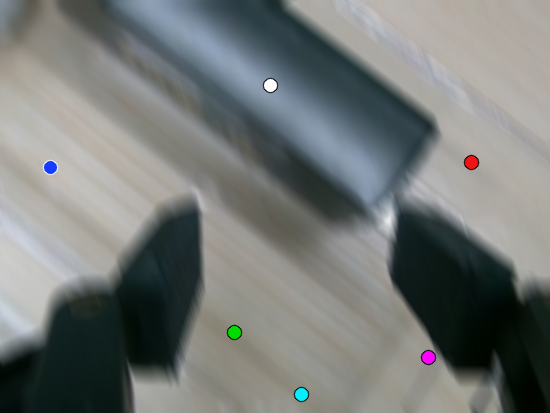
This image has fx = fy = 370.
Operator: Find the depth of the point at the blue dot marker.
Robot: It's about 0.185 m away.
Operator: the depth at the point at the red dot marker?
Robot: Looks like 0.217 m.
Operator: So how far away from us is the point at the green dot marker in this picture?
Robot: I'd estimate 0.185 m.
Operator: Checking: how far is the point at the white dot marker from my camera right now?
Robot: It's roughly 0.141 m from the lens.
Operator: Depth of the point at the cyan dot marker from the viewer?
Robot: It's about 0.185 m away.
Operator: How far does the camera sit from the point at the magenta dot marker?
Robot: I'd estimate 0.196 m.
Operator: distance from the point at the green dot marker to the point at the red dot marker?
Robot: 0.163 m
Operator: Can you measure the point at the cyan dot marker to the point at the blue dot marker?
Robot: Roughly 0.170 m.
